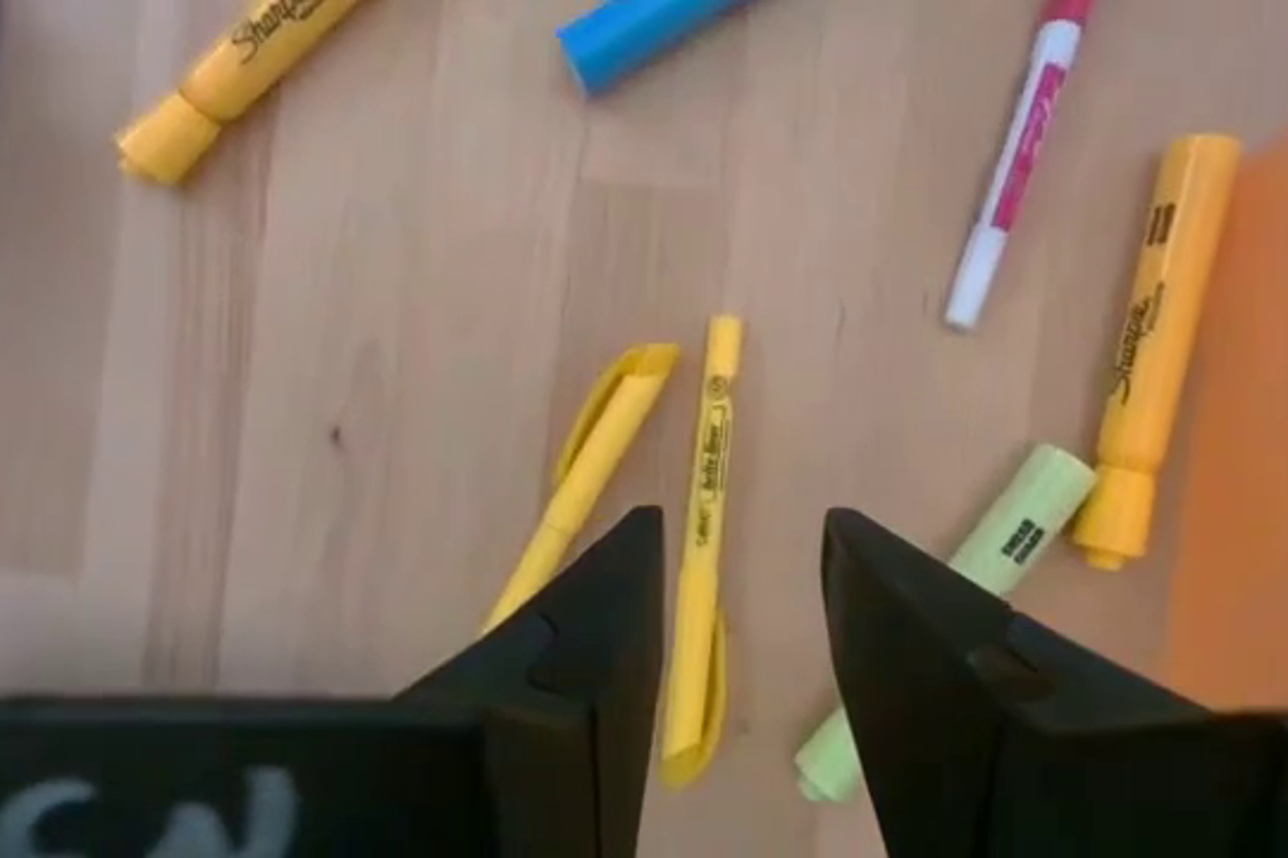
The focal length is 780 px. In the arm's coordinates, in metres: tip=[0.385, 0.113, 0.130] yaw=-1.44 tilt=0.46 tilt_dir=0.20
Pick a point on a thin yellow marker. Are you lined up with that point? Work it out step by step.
Thin yellow marker: at (700, 515)
Going straight down, the gripper lands at: (729, 529)
Error right in the image ≈ -0.009 m
Error up in the image ≈ 0.004 m
Image right, in the arm's axes = (cos(yaw), sin(yaw)) = (cos(-1.44), sin(-1.44)) = (0.130, -0.991)
Image up, in the arm's axes = (-sin(yaw), cos(yaw)) = (0.991, 0.130)
Move = error right · image right + error up · image up = -0.009 · (0.130, -0.991) + 0.004 · (0.991, 0.130) = (0.003, 0.009) m
Target = tip + move = (0.385, 0.113) + (0.003, 0.009) = (0.388, 0.122) m
Length of the move = √(0.003² + 0.009²) = 0.009 m
Lined up (within 0.02 m)? 0.009 < 0.02, so yes
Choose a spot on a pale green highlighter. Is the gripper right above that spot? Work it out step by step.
Pale green highlighter: at (1024, 520)
Going straight down, the gripper lands at: (729, 529)
Error right in the image ≈ 0.081 m
Error up in the image ≈ 0.003 m
Image right, in the arm's axes = (cos(yaw), sin(yaw)) = (cos(-1.44), sin(-1.44)) = (0.130, -0.991)
Image up, in the arm's axes = (-sin(yaw), cos(yaw)) = (0.991, 0.130)
Move = error right · image right + error up · image up = 0.081 · (0.130, -0.991) + 0.003 · (0.991, 0.130) = (0.014, -0.080) m
Target = tip + move = (0.385, 0.113) + (0.014, -0.080) = (0.399, 0.033) m
Length of the move = √(0.014² + (-0.080)²) = 0.081 m
Lined up (within 0.02 m)? 0.081 ≥ 0.02, so no
